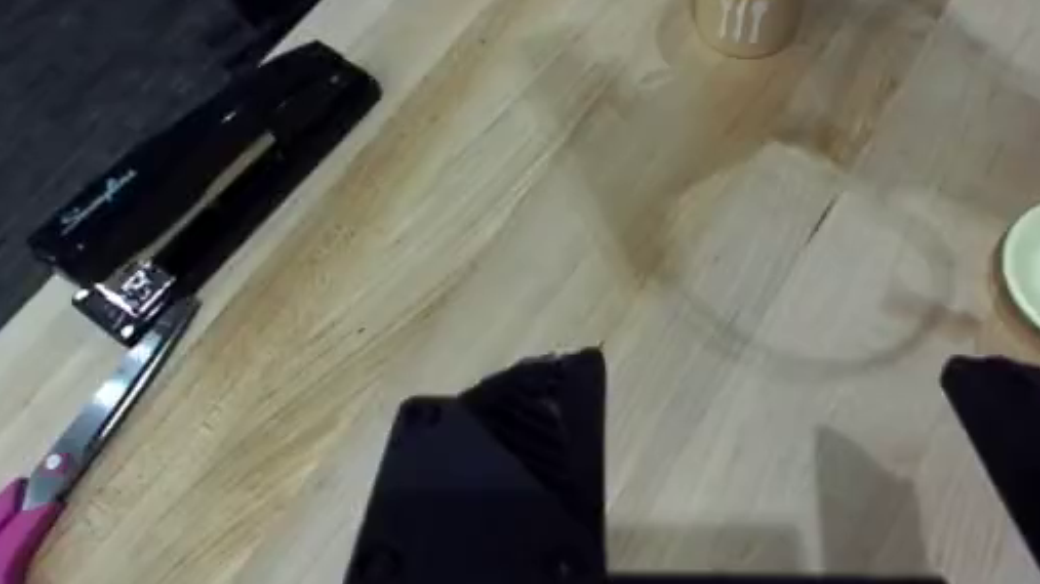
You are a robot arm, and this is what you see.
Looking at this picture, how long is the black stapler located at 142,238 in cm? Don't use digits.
seventeen centimetres
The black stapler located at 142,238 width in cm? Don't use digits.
six centimetres
